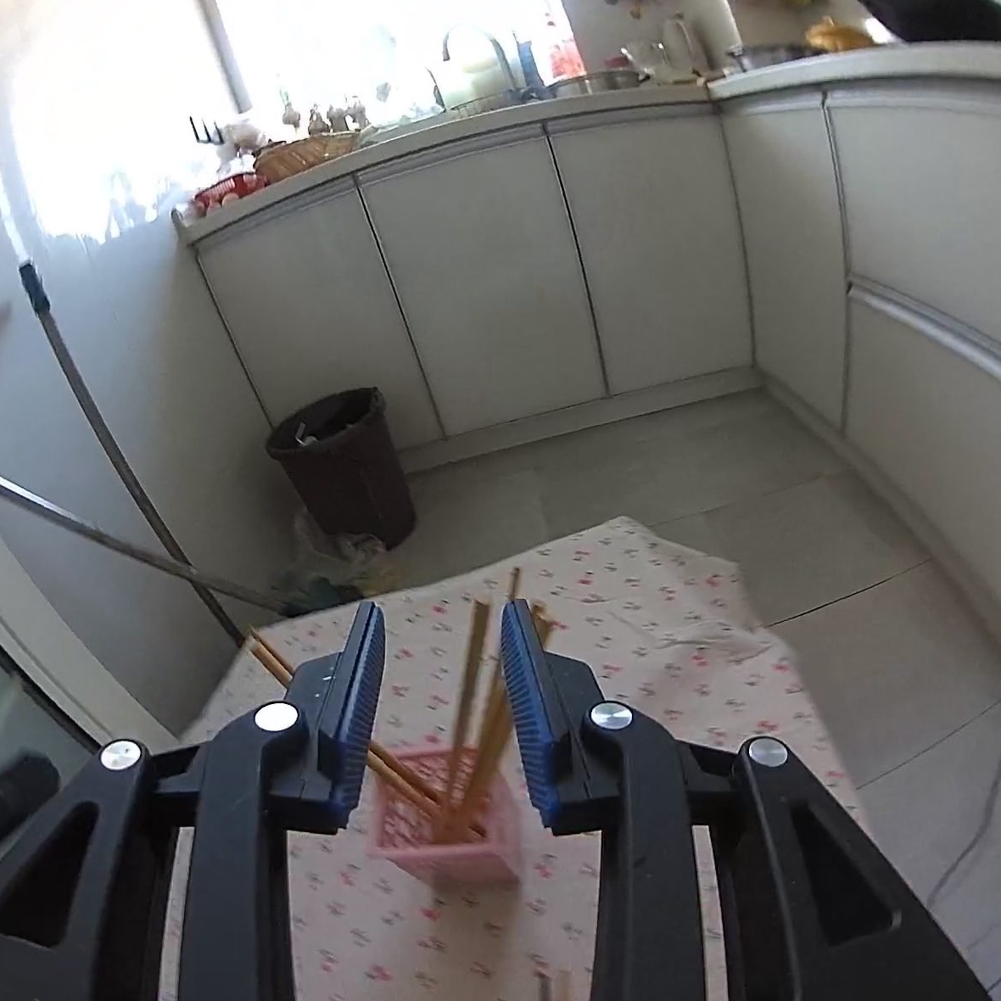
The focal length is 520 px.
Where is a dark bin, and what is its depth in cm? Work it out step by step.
Location: (345, 475)
Opposite edges: (296, 490), (398, 461)
Size in the image = √((398 − 296)² + (490 − 461)²) = 106 px
Real size ≈ 21.3 cm
Distance from the camera = focal length × real size / size in the image = 520 × 21.3 / 106 = 104.5 cm
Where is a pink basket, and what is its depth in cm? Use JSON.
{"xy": [401, 831], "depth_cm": 26.9}
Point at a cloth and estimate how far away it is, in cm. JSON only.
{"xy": [689, 643], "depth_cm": 39.7}
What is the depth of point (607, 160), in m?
0.877
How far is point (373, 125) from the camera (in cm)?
129.4
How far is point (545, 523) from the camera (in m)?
1.021
